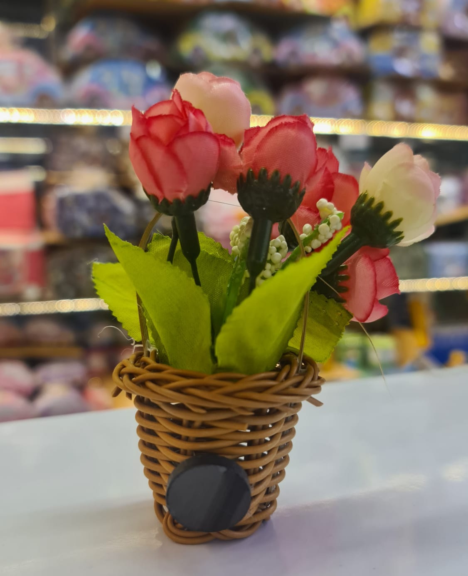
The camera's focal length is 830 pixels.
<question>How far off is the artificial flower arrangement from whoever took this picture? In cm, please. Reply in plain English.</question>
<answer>The camera depth at the artificial flower arrangement is 20.6 centimetres.</answer>
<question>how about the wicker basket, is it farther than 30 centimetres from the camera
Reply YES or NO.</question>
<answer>NO</answer>
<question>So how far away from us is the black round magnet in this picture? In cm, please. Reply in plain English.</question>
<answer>The camera sees the black round magnet at a depth of 19.7 centimetres.</answer>
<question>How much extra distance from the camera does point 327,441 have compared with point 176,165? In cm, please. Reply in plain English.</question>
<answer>Subtracting the depth of point 176,165 from that of point 327,441 gives 9.7 centimetres.</answer>
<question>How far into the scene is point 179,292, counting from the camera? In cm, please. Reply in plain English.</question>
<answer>Point 179,292 is at a depth of 19.8 centimetres.</answer>
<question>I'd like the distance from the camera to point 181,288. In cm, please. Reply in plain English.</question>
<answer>The camera sees point 181,288 at a depth of 19.7 centimetres.</answer>
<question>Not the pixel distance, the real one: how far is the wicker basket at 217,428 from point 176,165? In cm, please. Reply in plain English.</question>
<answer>The wicker basket at 217,428 and point 176,165 sit about 6.2 centimetres from each other.</answer>
